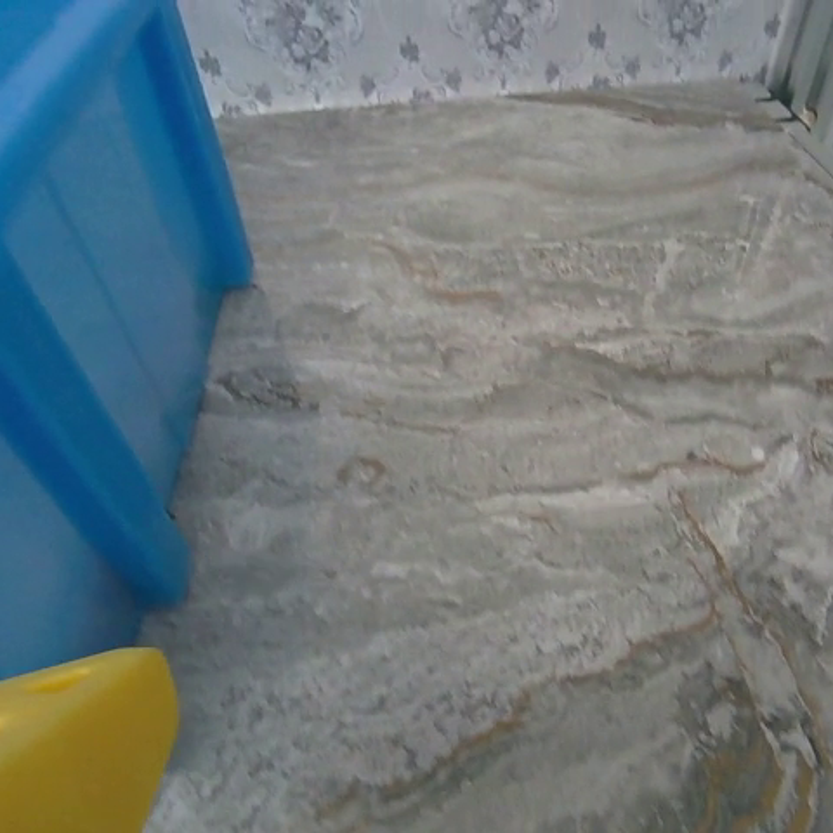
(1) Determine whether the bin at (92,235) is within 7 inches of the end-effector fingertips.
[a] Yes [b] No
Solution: [a] Yes
